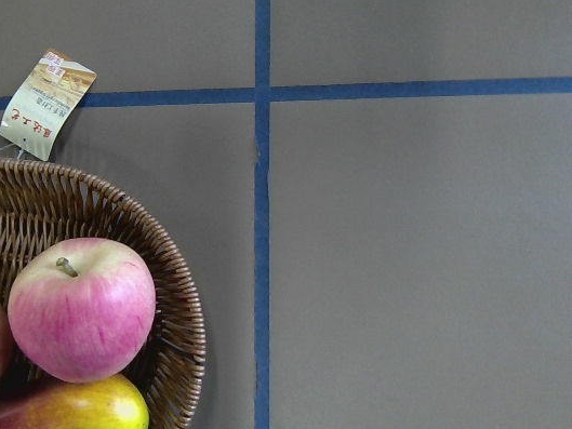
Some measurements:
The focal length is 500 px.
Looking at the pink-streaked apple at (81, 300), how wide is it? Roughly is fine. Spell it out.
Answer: Eight centimetres.
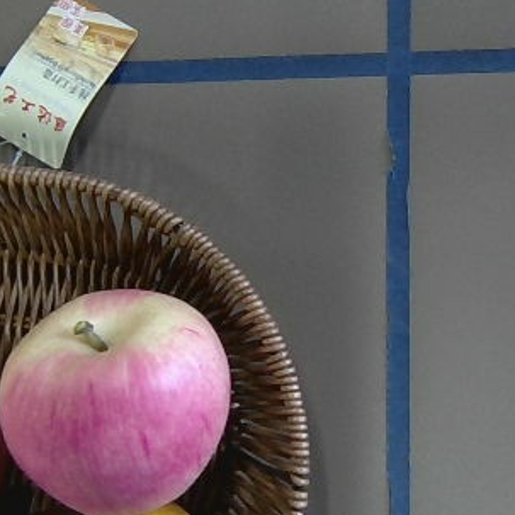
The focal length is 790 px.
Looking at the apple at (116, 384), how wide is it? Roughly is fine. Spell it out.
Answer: Eight centimetres.
